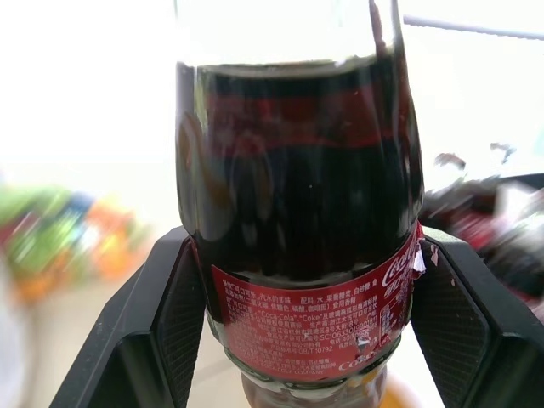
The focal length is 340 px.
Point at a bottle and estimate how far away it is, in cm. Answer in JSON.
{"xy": [327, 263], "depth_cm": 6.0}
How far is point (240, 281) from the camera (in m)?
0.07
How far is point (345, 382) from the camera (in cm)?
7.6
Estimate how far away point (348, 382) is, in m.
0.08
